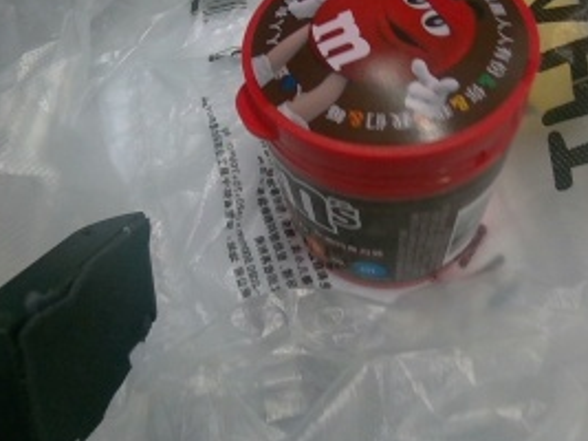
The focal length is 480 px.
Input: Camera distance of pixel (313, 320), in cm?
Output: 13.0 cm
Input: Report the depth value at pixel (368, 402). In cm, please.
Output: 10.8 cm
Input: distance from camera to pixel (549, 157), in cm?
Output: 14.1 cm
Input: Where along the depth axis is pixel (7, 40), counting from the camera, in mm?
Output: 147 mm
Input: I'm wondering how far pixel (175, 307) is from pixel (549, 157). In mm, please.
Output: 124 mm
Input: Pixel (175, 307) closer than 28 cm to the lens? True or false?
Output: true
